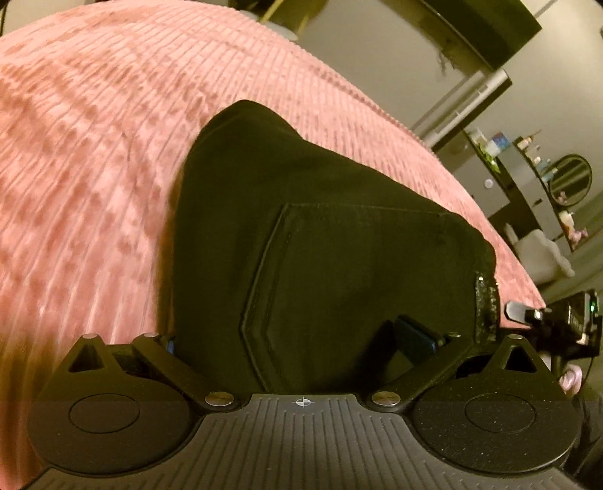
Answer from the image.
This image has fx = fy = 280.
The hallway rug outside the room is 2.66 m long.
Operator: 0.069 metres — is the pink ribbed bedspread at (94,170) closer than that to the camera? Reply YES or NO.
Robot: NO
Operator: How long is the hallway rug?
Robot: 2.66 m long
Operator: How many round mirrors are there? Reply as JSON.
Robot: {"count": 1}
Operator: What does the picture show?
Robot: A folded dark garment with a stitched pocket lies on a pink ribbed bedspread in front of a black gripper, with a dressing table in the background.
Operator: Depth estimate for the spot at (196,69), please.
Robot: Maybe 0.217 metres.
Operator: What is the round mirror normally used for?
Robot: It is normally used for looking at your own reflection, such as when grooming or putting on makeup.
